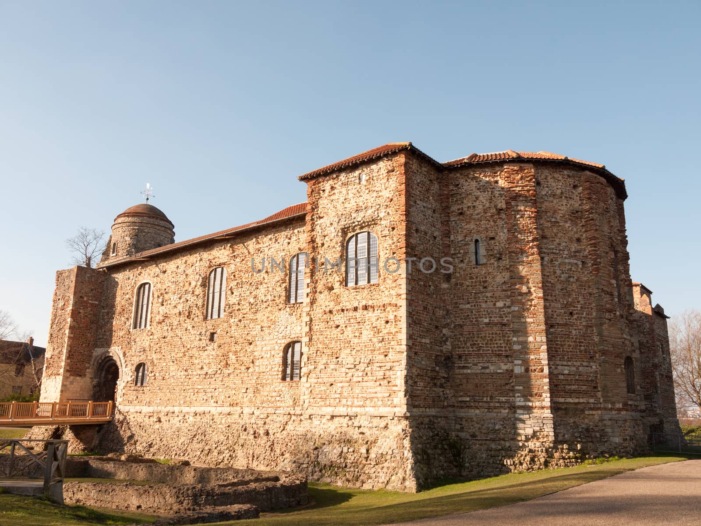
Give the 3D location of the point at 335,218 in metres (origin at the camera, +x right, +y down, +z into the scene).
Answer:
(-0.46, -1.35, 16.70)

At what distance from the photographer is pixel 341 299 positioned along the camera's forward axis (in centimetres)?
1582

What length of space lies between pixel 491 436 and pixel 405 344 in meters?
3.42

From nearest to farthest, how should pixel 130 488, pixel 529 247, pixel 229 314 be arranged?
pixel 130 488, pixel 529 247, pixel 229 314

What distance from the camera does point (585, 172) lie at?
1661 centimetres

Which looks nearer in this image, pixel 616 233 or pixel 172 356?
pixel 616 233

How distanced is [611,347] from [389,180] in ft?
25.8

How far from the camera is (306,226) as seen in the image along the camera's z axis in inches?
691

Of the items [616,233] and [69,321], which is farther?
[69,321]

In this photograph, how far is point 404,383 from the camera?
13891 millimetres

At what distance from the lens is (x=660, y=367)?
23344 millimetres

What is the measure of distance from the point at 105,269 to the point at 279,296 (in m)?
12.0

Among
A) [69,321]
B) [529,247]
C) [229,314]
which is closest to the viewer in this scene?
[529,247]

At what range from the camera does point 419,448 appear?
13.6 metres

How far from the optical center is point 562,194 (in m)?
16.2

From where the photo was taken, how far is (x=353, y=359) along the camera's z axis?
1502 centimetres

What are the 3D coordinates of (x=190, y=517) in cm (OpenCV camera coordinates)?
(-285, 455, 976)

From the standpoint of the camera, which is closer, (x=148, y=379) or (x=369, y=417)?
(x=369, y=417)

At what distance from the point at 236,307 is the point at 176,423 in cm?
496

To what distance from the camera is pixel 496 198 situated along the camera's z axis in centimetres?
1609

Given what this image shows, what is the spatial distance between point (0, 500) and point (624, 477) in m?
11.9

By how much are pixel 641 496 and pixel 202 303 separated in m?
16.2

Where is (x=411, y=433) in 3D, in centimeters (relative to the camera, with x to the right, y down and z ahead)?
(150, 421, 1349)
